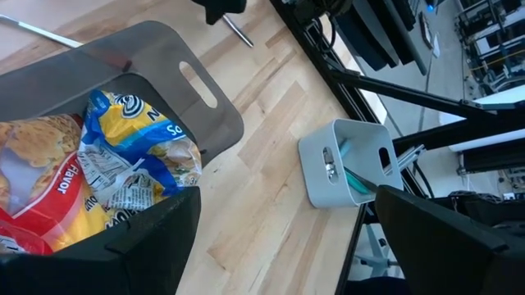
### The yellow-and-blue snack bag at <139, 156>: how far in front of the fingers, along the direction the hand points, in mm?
76

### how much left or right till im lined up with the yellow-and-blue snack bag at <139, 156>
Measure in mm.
left 98

